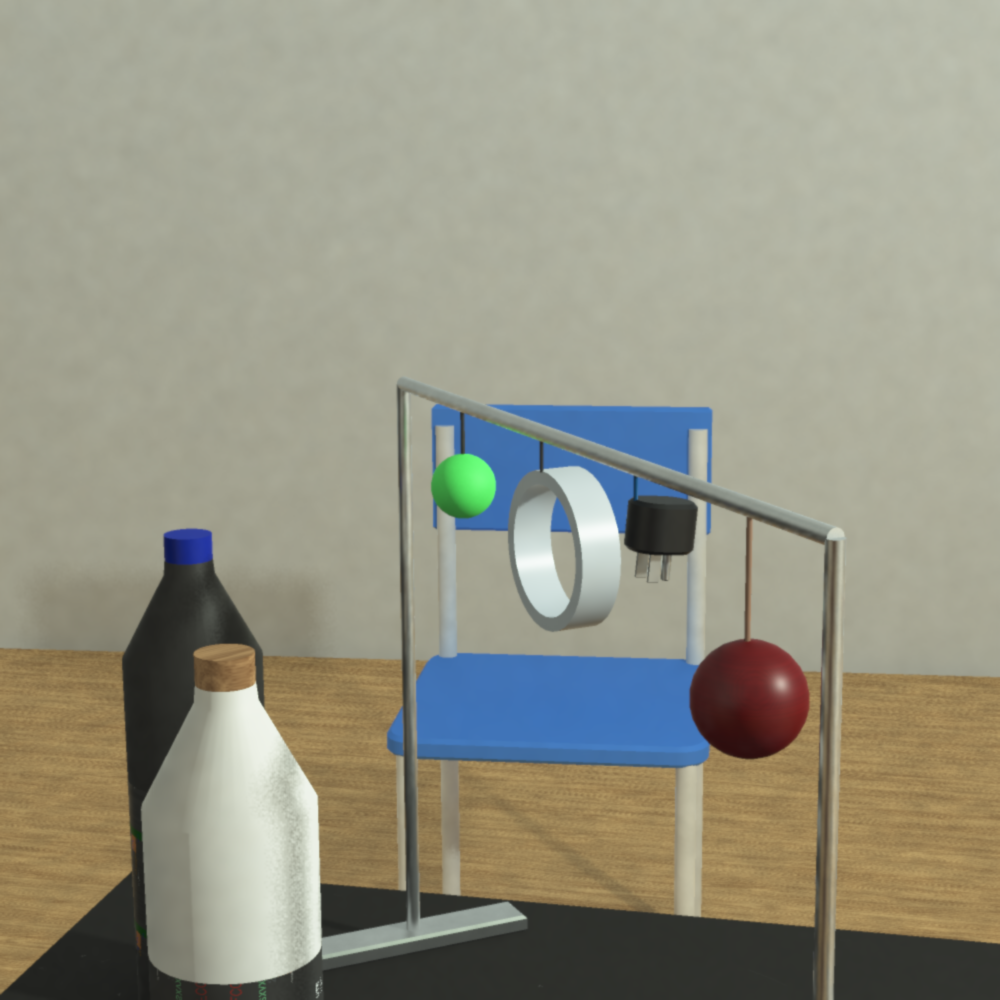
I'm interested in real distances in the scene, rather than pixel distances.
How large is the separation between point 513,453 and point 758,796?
1.095 metres

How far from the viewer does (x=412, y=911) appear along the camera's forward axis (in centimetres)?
138.2

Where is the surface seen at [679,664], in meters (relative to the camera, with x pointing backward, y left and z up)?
(-3.046, -0.272, -0.249)

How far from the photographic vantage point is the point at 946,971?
1.344 m

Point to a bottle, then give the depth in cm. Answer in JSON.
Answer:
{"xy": [231, 850], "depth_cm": 97.0}

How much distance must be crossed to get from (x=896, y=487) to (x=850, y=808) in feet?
3.197

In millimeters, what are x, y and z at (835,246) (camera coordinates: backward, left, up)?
(-4365, -728, 550)

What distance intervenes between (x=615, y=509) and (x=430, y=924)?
1.665 m

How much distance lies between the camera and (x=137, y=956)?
50.88 inches

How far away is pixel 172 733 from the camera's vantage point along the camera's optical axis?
123.2 cm

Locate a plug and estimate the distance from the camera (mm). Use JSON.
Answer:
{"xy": [659, 533], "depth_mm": 1026}

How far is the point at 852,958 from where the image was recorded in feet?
4.478

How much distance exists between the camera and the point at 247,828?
97.1cm

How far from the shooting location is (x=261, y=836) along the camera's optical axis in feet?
3.195

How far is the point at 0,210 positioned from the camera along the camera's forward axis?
4.585 m

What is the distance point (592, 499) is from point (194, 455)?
3617 mm

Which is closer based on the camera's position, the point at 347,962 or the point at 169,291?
the point at 347,962

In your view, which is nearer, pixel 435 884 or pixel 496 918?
pixel 496 918

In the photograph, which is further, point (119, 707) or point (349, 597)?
point (349, 597)
